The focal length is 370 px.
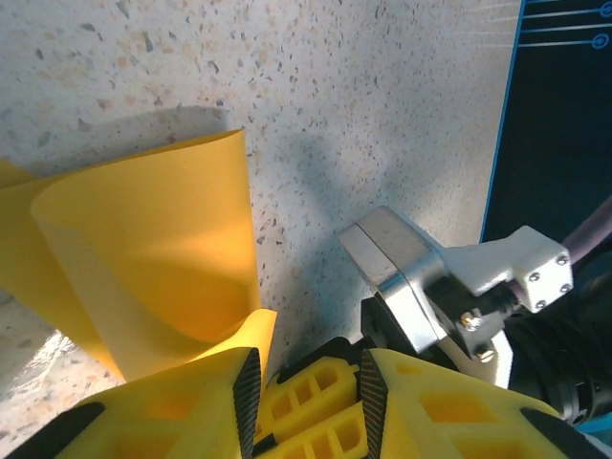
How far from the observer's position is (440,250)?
0.121 meters

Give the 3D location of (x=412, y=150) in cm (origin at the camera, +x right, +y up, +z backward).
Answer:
(7.5, 5.5, -26.2)

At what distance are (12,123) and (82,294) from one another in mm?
44

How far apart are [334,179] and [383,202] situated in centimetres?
6.7

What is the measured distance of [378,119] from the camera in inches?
8.25

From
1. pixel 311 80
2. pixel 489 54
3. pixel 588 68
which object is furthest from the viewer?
pixel 588 68

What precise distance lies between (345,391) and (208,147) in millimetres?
112

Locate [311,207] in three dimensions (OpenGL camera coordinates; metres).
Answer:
(0.002, 0.010, -0.173)

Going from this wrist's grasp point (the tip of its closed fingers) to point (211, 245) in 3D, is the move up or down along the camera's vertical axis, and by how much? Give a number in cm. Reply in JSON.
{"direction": "up", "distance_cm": 2.9}

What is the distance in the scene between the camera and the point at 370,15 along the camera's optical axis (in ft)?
0.593

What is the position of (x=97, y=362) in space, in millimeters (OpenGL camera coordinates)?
(-58, -37, -102)

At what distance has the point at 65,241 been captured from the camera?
0.090 m

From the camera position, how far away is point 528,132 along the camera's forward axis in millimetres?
558

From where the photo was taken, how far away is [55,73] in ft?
0.264

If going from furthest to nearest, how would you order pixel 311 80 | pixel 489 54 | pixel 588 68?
1. pixel 588 68
2. pixel 489 54
3. pixel 311 80

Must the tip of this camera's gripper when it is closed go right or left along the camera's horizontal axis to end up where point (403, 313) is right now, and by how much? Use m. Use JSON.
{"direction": "right", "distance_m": 0.030}

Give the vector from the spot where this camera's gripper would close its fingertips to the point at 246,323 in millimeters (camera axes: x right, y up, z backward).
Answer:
(-24, -2, -48)

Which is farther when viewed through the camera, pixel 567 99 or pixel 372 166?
pixel 567 99

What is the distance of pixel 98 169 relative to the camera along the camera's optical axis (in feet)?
0.292

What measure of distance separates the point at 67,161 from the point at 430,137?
26.0cm

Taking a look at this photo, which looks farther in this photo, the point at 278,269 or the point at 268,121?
the point at 278,269

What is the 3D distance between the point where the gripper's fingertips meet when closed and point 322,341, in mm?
123

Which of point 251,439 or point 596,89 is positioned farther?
point 596,89

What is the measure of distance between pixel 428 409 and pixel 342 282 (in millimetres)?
146

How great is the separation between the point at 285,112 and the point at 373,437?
0.372 ft

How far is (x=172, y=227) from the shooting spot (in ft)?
0.367

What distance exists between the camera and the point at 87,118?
0.087 m
